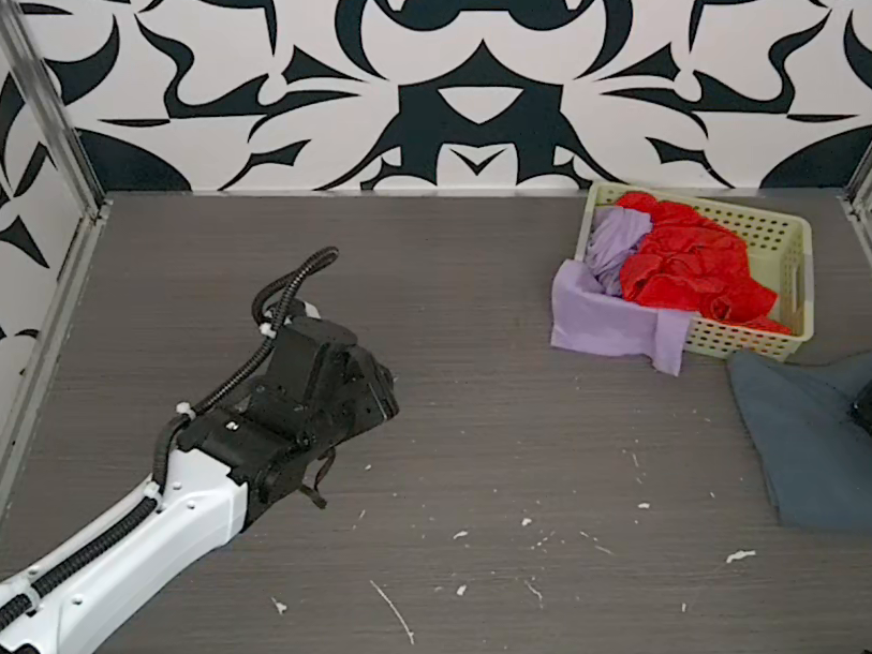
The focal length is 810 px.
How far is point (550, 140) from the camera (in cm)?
122.6
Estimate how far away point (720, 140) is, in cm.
121.5
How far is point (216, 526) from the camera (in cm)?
56.4
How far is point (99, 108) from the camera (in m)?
1.15
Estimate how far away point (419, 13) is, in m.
1.05
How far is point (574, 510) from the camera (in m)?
0.92
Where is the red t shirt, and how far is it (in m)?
(691, 262), 1.024 m
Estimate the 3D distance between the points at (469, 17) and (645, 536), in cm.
67.0
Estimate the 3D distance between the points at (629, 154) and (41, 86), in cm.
83.9
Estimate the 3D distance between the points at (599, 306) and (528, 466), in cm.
22.0
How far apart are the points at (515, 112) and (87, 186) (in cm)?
65.3
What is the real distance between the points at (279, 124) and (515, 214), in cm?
38.3
